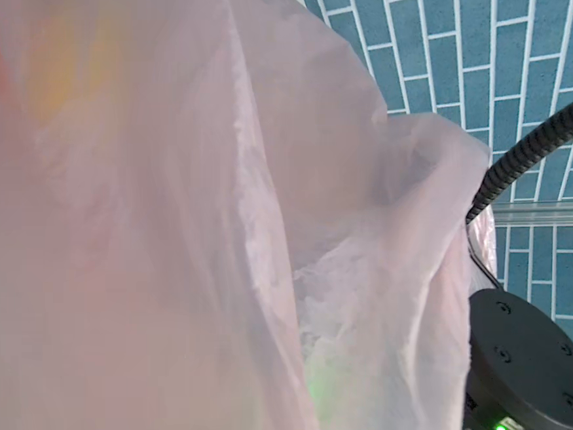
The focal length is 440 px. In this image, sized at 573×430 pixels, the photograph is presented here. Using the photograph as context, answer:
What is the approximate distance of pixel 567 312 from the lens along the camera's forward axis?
824 mm

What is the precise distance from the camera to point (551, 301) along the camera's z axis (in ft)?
2.769

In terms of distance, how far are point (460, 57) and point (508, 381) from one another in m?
0.630

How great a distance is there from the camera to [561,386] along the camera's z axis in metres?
0.126

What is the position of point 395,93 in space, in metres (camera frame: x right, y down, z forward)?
(0.172, -0.171, 0.749)

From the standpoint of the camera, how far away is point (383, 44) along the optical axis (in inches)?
26.70

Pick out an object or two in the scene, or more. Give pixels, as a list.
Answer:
- film [108, 281]

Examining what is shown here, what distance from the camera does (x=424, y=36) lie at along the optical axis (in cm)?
65.5

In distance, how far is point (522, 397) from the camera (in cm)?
11.4

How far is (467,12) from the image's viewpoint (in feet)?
2.012

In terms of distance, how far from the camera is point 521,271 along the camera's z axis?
0.894m

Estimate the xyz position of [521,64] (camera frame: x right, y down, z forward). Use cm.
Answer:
(32.3, -18.5, 66.1)
